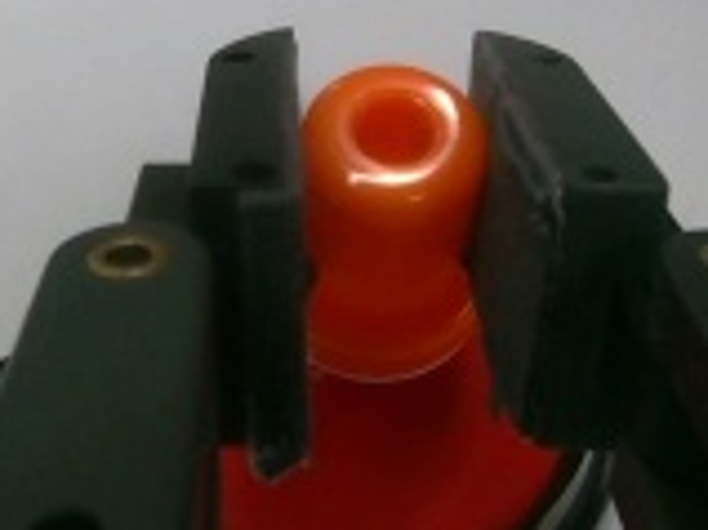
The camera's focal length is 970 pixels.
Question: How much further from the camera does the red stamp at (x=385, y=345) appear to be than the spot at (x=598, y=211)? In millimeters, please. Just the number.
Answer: 24

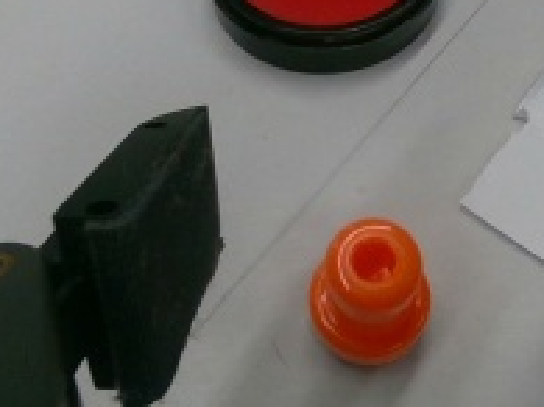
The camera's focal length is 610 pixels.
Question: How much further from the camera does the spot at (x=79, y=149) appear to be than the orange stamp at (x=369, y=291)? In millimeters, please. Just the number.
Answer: 60

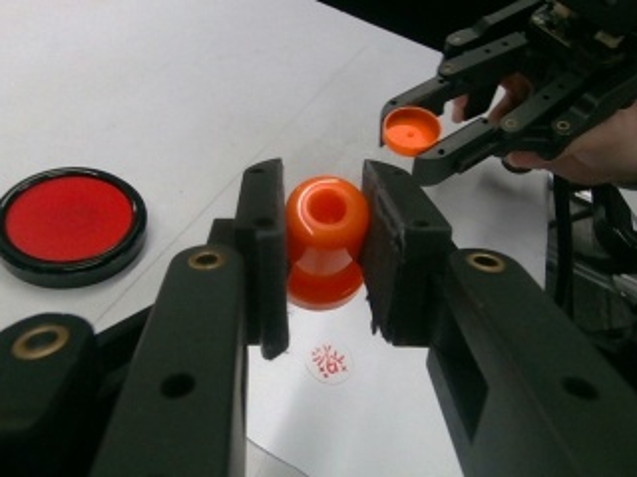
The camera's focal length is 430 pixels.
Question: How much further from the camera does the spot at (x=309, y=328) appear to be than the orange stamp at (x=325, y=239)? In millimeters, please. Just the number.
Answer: 113

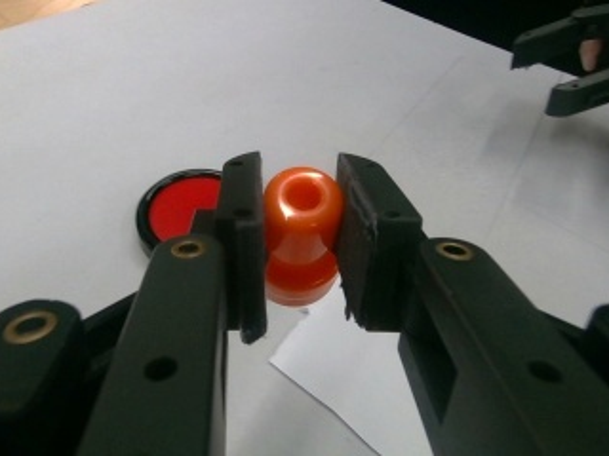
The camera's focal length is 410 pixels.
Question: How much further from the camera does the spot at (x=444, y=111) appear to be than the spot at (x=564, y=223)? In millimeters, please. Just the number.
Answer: 65

